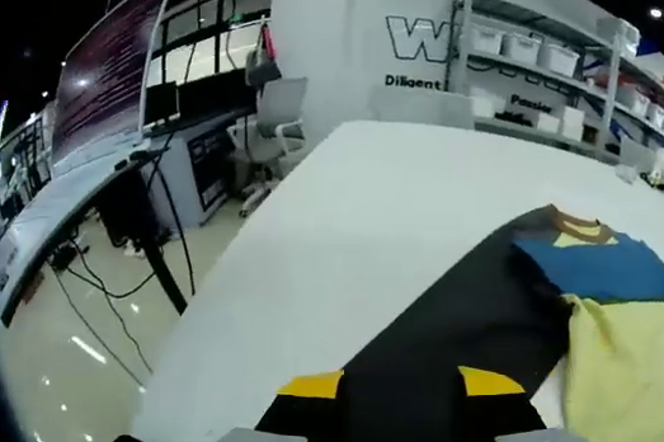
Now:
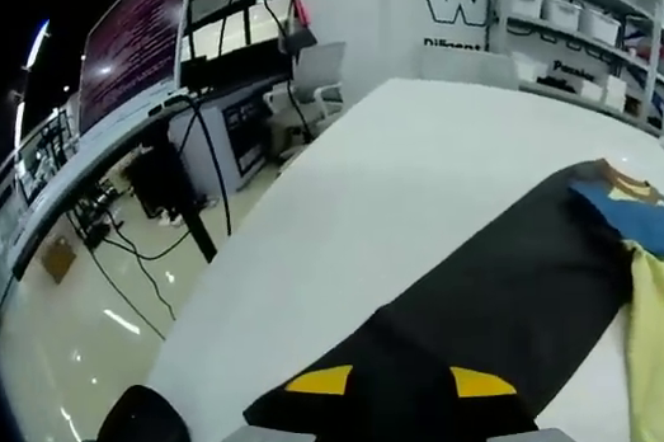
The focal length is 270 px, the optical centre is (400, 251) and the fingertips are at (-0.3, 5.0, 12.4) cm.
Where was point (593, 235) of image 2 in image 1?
[532, 292]
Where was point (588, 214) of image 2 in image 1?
[529, 270]
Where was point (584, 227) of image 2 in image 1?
[524, 285]
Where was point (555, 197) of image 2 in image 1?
[498, 254]
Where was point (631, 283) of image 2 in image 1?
[568, 339]
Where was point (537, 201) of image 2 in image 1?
[480, 258]
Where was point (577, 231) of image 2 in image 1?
[517, 289]
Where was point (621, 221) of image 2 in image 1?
[562, 273]
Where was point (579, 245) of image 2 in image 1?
[519, 303]
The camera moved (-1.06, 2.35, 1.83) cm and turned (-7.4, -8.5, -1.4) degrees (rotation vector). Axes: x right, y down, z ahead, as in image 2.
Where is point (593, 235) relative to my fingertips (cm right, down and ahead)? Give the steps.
Same point in image 1: (532, 292)
Lens distortion: too large to triangulate
Depth ≈ 19.0 cm
Right of the camera ≈ 16.7 cm
Down from the camera ≈ -1.4 cm
Offset = (right, down, depth) − fingertips = (16.7, -1.4, 19.0) − (-0.3, 5.0, 12.4) = (17.0, -6.4, 6.6) cm
Between the fingers? no
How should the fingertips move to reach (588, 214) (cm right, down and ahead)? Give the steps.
Same point in image 1: (529, 270)
Lens distortion: too large to triangulate
Depth ≈ 20.9 cm
Right of the camera ≈ 17.8 cm
Down from the camera ≈ -3.6 cm
Offset = (right, down, depth) − fingertips = (17.8, -3.6, 20.9) − (-0.3, 5.0, 12.4) = (18.1, -8.6, 8.5) cm
Between the fingers? no
